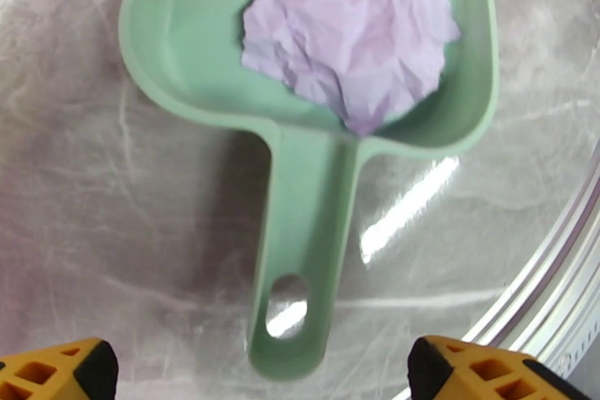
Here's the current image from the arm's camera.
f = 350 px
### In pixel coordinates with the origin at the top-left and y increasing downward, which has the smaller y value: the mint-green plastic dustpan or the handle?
the mint-green plastic dustpan

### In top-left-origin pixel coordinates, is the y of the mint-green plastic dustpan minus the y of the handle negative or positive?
negative

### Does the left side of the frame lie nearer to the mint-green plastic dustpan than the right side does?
yes

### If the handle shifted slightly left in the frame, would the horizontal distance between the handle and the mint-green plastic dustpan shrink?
yes

